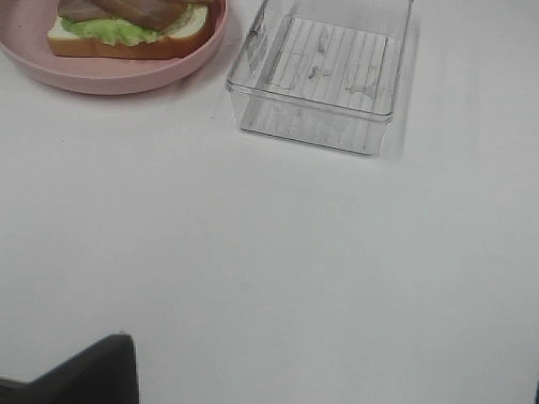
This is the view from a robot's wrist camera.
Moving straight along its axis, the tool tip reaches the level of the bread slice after 40.2 centimeters.
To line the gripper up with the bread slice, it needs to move 13.1 centimeters to the left.
